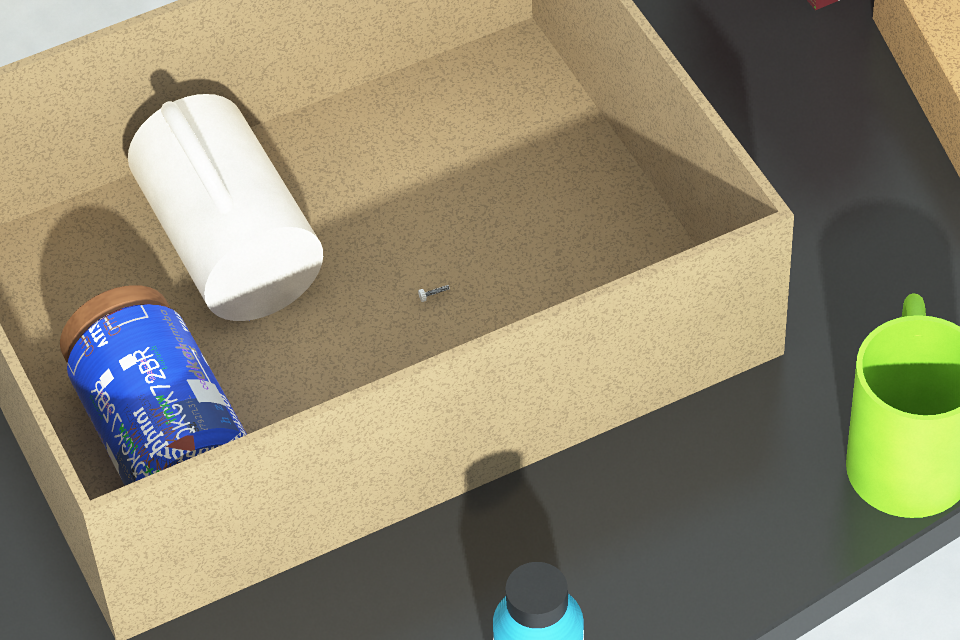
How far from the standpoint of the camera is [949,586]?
2424 millimetres

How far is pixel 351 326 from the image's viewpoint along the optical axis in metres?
1.619

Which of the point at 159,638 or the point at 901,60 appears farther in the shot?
the point at 901,60

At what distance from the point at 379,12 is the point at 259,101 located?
0.088 meters

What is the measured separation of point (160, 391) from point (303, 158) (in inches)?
9.41

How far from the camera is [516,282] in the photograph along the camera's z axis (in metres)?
1.634

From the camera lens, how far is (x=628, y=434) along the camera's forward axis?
157.0 centimetres

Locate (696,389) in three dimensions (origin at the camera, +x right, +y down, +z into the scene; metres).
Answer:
(0.119, 0.038, 1.584)

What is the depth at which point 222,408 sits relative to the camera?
1516 millimetres

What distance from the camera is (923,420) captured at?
1.460 metres

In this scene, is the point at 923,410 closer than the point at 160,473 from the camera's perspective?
No

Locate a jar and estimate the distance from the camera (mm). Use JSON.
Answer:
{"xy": [144, 382], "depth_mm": 1514}

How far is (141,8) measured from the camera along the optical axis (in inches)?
113.32

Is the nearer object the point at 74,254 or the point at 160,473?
the point at 160,473

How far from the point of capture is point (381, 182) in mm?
1684

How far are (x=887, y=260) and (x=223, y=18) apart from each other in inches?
15.81

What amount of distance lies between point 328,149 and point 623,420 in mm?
263

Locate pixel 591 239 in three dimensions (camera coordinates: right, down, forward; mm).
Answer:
(64, -46, 1652)
